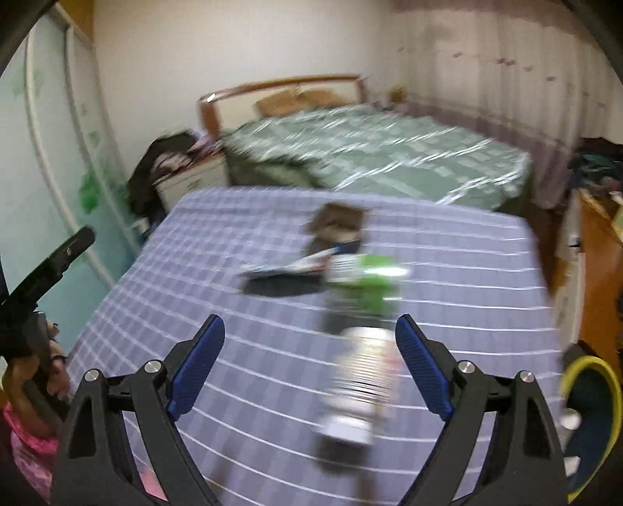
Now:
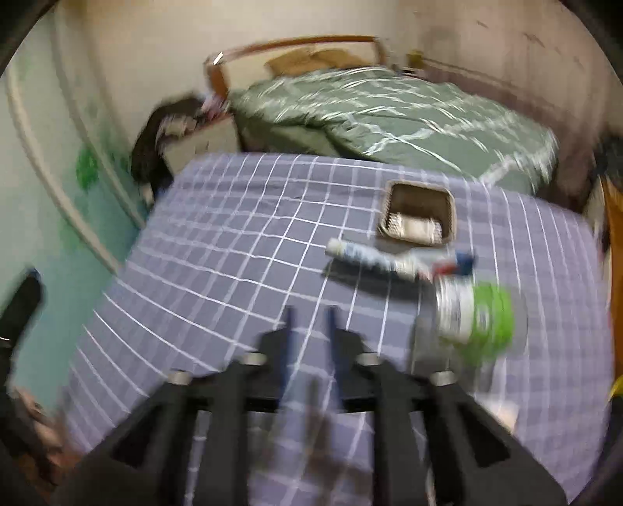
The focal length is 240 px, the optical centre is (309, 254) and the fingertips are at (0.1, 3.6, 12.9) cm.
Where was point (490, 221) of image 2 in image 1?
[413, 226]
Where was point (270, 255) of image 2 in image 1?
[238, 261]
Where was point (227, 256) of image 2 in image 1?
[204, 262]
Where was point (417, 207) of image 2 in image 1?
[343, 219]
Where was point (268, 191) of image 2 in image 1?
[243, 215]
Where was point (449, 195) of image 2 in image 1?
[367, 209]
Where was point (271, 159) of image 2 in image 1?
[250, 191]
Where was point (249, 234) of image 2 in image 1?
[224, 245]
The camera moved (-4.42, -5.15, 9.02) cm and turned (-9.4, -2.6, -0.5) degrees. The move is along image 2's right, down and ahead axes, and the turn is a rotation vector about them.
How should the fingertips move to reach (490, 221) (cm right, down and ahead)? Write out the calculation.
Same point in image 1: (413, 226)
Lens distortion: too large to triangulate
Depth ≈ 20.1 cm
Right of the camera ≈ 19.3 cm
Down from the camera ≈ -3.5 cm
Offset = (right, down, depth) - fingertips = (19.3, -3.5, 20.1) - (0.1, 3.6, 12.9) = (19.2, -7.1, 7.2) cm
Between the fingers? no
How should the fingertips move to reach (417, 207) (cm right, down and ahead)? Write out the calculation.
Same point in image 1: (343, 219)
Lens distortion: too large to triangulate
Depth ≈ 21.7 cm
Right of the camera ≈ 10.7 cm
Down from the camera ≈ -4.7 cm
Offset = (right, down, depth) - fingertips = (10.7, -4.7, 21.7) - (0.1, 3.6, 12.9) = (10.6, -8.3, 8.8) cm
Between the fingers? no
